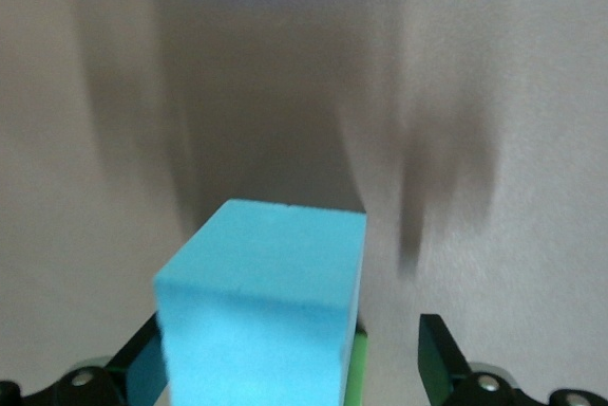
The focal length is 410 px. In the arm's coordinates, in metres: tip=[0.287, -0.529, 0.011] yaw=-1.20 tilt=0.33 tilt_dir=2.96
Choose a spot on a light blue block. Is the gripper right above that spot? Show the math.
Light blue block: pixel (261, 313)
Going straight down, the gripper lands at: (308, 307)
Offset right in the image ≈ 0.001 m
Offset up in the image ≈ 0.044 m
Image right, in the arm's axes = (cos(yaw), sin(yaw)) = (cos(-1.20), sin(-1.20)) = (0.362, -0.932)
Image up, in the arm's axes = (-sin(yaw), cos(yaw)) = (0.932, 0.362)
Move = offset right × image right + offset up × image up = 0.001 × (0.362, -0.932) + 0.044 × (0.932, 0.362) = (0.041, 0.015) m
New position = tip + move = (0.287, -0.529) + (0.041, 0.015) = (0.328, -0.514) m
Length of the move = √(0.041² + 0.015²) = 0.044 m
Lined up (within 0.02 m)? 0.044 ≥ 0.02, so no
